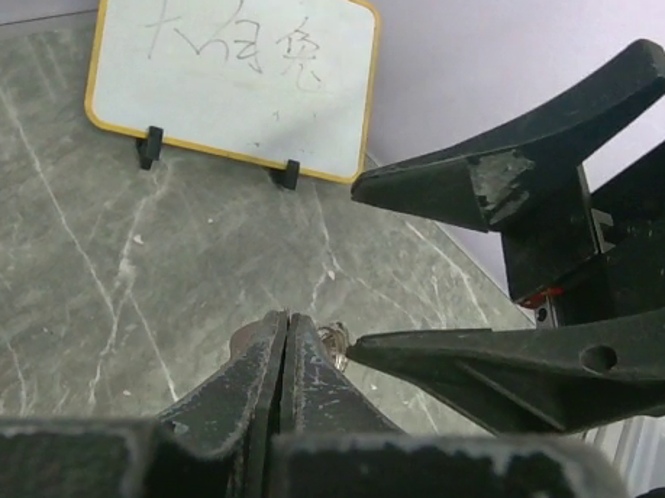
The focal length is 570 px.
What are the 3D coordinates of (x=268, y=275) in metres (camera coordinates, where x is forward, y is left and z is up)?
(0.540, 0.061, -0.026)

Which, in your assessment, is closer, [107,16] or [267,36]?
[107,16]

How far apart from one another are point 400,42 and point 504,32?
12.9cm

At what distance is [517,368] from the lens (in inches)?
7.40

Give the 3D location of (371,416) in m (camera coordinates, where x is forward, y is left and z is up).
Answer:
(0.081, -0.006, -0.024)

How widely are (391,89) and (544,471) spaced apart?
744 millimetres

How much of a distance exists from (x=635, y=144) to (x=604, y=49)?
0.105 meters

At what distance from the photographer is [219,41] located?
566mm

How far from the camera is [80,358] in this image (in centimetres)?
41.0

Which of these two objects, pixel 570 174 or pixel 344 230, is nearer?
pixel 570 174

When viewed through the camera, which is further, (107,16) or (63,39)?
(63,39)

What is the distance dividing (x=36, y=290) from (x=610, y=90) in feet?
1.310

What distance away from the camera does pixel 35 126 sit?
1.655ft

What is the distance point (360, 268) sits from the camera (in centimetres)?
61.0

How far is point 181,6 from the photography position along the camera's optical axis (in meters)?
0.546

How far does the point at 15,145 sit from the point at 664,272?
494mm

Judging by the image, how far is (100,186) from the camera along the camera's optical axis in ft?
1.652

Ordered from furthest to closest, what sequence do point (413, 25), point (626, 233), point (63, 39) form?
point (413, 25) > point (63, 39) > point (626, 233)

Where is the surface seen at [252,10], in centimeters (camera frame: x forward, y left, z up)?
(58.4, 8.2, 24.6)

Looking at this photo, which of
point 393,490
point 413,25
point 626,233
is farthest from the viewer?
point 413,25

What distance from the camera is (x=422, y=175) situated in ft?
0.759

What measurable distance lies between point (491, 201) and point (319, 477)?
0.750 feet

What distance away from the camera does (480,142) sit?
225mm
